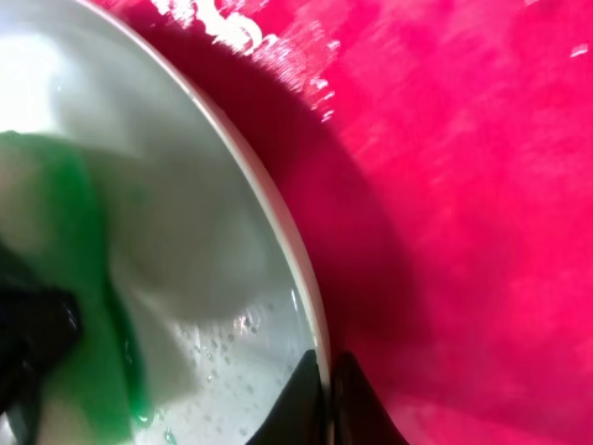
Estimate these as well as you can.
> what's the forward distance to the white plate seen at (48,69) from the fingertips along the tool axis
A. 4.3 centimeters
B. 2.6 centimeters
A
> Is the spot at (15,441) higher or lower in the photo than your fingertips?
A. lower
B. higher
A
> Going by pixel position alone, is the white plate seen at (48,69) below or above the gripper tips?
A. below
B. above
B
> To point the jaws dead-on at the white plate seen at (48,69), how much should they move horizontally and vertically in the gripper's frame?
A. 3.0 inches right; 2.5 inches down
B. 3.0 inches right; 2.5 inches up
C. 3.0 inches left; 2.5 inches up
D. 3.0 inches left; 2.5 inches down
C
